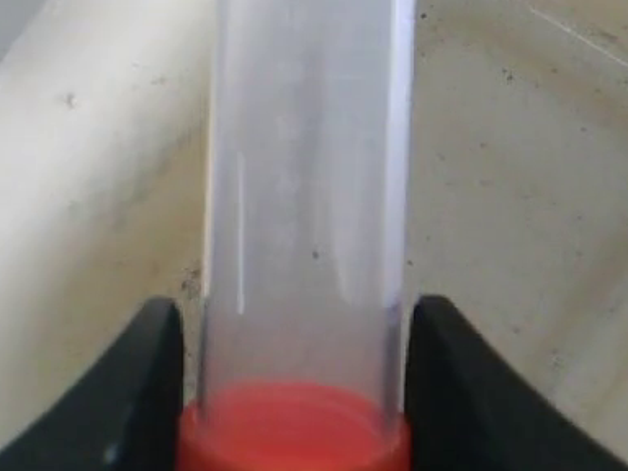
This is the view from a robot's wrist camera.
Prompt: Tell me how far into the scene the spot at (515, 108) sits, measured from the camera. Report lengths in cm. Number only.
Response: 30.2

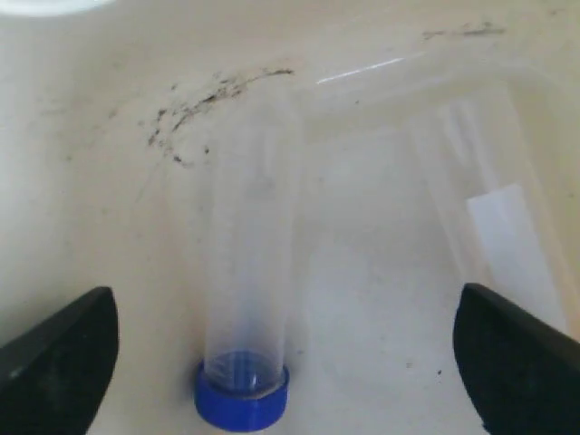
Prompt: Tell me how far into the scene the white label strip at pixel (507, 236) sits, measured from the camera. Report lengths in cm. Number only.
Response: 14.6

